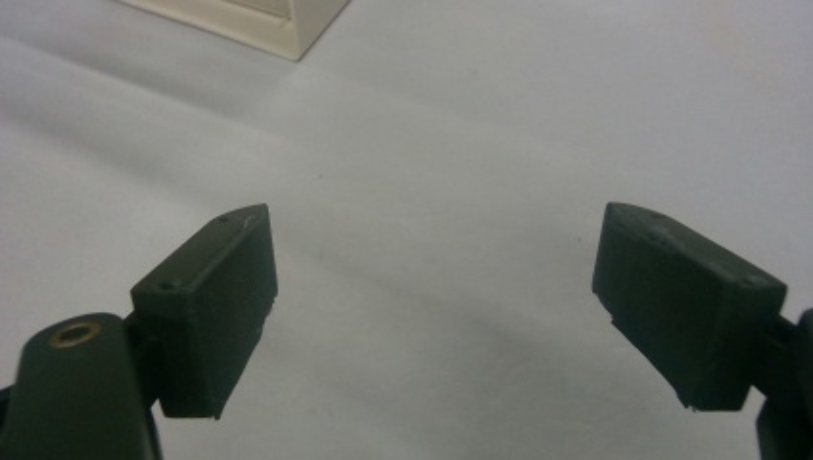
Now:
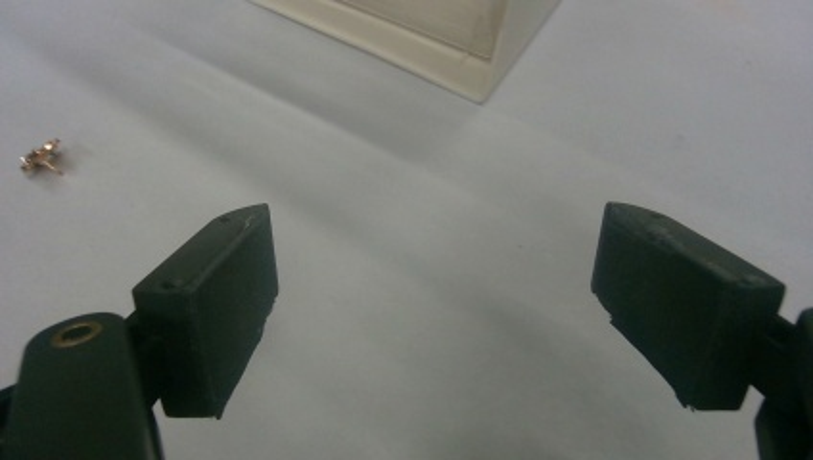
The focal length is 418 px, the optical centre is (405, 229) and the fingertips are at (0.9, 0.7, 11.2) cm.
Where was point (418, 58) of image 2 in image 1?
[240, 27]
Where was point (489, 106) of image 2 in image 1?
[305, 62]
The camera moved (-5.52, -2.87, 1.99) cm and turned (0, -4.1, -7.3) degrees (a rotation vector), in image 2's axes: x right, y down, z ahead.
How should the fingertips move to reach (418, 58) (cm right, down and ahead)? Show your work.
Same point in image 1: (240, 27)
Lens distortion: small
With the camera's turn undone = (240, 27) rotated by (0, 4.1, 7.3) degrees = (300, 15)
Parallax in x = 300 - 418 = -118 px
Pixels from centre = 300 - 405 = -105 px
Depth = (focal length × move right - pixels from centre × move ahead) / parallax = (418 × (-5.52) - (-105) × 1.99) / (-118) = (-2307.36 - (-208.95)) / (-118) = -2098.41 / (-118) = 17.8 cm
Right of the camera = (x - centre x) × depth / focal length = (418 - 405) × 17.8 / 418 = 0.6 cm
Down from the camera = (y - centre y) × depth / focal length = (58 - 229) × 17.8 / 418 = -7.3 cm
Offset = (right, down, depth) - fingertips = (0.6, -7.3, 17.8) - (0.9, 0.7, 11.2) = (-0.3, -8.0, 6.6) cm
Is that point where the fingertips would close? no
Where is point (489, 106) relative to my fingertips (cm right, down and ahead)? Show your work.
Same point in image 1: (305, 62)
Lens distortion: small
With the camera's turn undone = (305, 62) rotated by (0, 4.1, 7.3) degrees = (358, 55)
Parallax in x = 358 - 489 = -131 px
Pixels from centre = 358 - 405 = -47 px
Depth = (focal length × move right - pixels from centre × move ahead) / parallax = (418 × (-5.52) - (-47) × 1.99) / (-131) = (-2307.36 - (-93.53)) / (-131) = -2213.83 / (-131) = 16.9 cm
Right of the camera = (x - centre x) × depth / focal length = (489 - 405) × 16.9 / 418 = 3.4 cm
Down from the camera = (y - centre y) × depth / focal length = (106 - 229) × 16.9 / 418 = -5.0 cm
Offset = (right, down, depth) - fingertips = (3.4, -5.0, 16.9) - (0.9, 0.7, 11.2) = (2.5, -5.7, 5.7) cm
Is that point where the fingertips would close? no
